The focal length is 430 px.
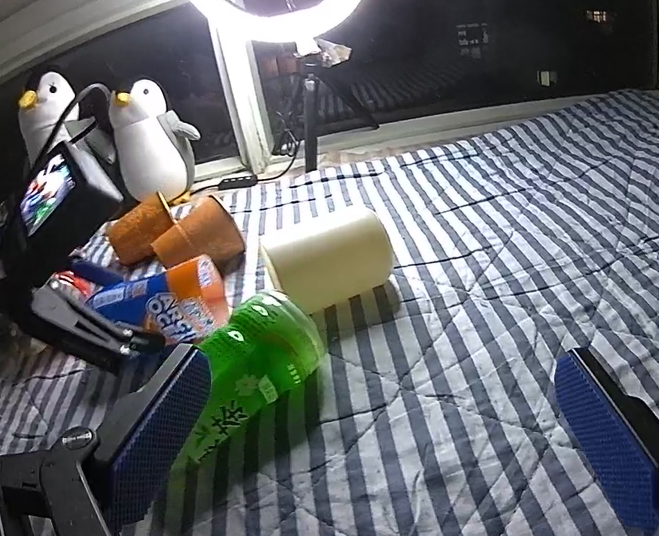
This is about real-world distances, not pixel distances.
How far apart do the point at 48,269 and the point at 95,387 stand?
161 millimetres

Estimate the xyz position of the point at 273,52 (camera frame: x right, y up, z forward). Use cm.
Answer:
(-9.9, 34.8, 63.5)

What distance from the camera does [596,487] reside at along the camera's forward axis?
0.586 feet

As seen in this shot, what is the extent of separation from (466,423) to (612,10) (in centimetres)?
86.1

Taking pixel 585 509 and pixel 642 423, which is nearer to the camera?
pixel 642 423

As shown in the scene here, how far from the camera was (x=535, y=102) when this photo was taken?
0.712 meters

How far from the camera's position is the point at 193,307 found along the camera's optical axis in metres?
0.303

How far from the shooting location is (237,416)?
0.250 meters

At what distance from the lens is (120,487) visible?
73mm

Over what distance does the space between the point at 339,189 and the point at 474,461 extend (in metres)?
0.408

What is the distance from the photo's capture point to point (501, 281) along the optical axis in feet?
1.124

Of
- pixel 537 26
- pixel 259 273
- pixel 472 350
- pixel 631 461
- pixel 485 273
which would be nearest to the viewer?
pixel 631 461

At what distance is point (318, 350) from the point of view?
283mm

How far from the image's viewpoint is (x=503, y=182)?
479mm

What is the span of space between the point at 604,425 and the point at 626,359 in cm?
21.2

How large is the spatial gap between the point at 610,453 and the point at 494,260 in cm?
30.9

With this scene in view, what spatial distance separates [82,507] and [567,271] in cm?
36.7

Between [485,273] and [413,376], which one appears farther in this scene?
[485,273]

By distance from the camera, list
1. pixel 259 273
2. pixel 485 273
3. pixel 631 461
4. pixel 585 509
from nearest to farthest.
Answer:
pixel 631 461 → pixel 585 509 → pixel 485 273 → pixel 259 273

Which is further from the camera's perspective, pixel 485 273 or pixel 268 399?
pixel 485 273

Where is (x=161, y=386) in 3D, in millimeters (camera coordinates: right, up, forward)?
(-42, -30, 98)

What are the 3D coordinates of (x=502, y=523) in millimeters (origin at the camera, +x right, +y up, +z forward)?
(85, -137, 183)

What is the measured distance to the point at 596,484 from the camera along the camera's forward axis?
18.0cm
